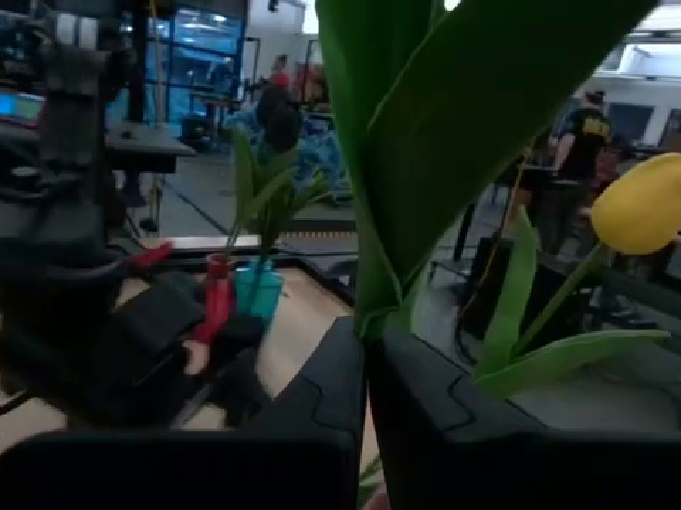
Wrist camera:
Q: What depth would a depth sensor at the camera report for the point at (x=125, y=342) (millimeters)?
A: approximately 249mm
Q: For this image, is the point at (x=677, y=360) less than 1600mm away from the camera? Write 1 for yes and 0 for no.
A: 0
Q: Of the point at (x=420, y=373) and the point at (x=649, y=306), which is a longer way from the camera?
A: the point at (x=649, y=306)
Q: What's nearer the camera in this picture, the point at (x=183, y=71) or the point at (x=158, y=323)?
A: the point at (x=158, y=323)
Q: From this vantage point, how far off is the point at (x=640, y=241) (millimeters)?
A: approximately 200mm
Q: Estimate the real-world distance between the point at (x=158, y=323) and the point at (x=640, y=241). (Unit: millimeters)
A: approximately 240mm
